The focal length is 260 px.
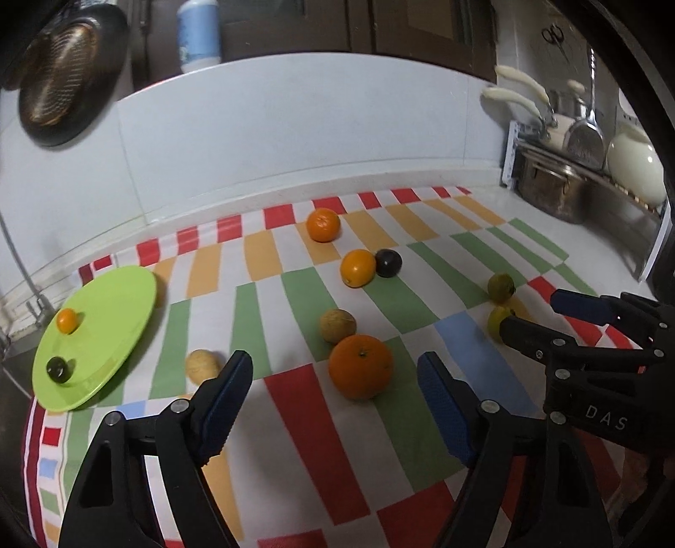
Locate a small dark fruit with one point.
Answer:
(57, 369)

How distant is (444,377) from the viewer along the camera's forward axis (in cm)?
8.5

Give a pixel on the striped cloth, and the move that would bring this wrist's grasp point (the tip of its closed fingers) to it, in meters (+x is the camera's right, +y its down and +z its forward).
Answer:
(270,303), offset (-0.058, -0.019, 0.100)

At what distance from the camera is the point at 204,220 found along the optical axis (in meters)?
0.334

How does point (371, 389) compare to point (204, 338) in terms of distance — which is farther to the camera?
point (204, 338)

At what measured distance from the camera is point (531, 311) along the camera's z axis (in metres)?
0.199

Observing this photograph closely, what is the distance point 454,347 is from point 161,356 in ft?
0.801

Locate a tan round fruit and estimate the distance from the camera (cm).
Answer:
(337, 325), 18.0 cm

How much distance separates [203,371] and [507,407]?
211mm

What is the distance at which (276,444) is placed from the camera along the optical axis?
5.24 inches

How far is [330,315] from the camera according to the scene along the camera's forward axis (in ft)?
0.607

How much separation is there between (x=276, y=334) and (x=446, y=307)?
0.485ft

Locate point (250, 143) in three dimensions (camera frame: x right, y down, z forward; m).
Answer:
(-0.117, -0.200, 0.309)

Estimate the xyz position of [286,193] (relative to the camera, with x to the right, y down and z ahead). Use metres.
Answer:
(-0.070, -0.137, 0.359)

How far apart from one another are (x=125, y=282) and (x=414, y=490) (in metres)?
0.361

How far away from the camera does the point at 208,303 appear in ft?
0.772

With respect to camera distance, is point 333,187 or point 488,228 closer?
point 488,228

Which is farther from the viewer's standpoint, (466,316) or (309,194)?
(309,194)

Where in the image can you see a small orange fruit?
(67, 320)

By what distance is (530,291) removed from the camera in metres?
0.220

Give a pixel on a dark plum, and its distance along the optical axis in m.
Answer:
(388, 263), 0.240 m

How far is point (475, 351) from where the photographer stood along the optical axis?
0.175 metres

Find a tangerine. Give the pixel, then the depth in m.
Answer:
(322, 225), 0.291 m
